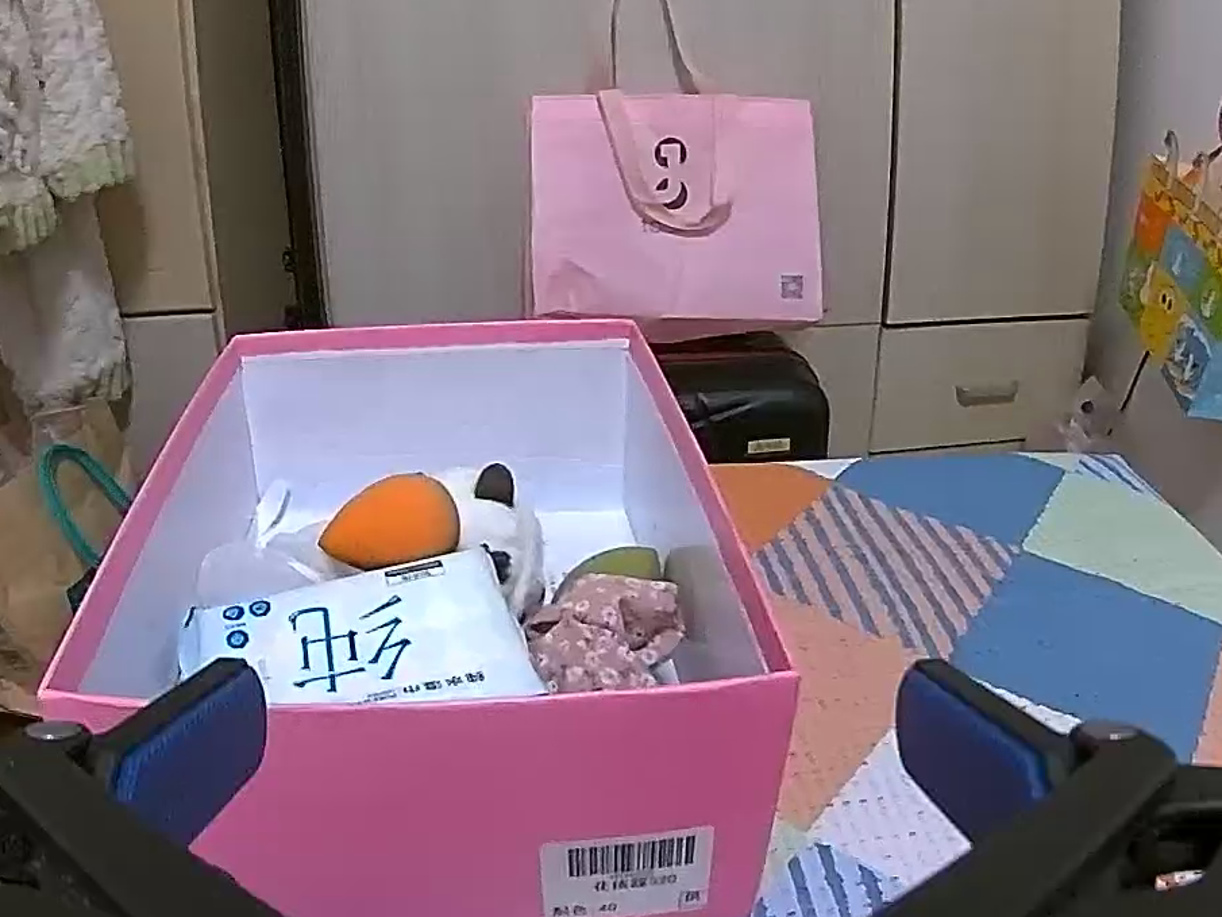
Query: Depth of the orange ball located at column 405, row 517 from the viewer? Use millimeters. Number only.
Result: 372
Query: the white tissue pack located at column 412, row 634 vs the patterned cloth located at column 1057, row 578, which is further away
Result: patterned cloth
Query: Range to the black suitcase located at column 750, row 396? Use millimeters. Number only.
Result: 1040
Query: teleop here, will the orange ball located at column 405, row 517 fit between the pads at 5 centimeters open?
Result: yes
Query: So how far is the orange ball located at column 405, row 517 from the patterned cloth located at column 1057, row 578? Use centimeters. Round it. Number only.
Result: 33
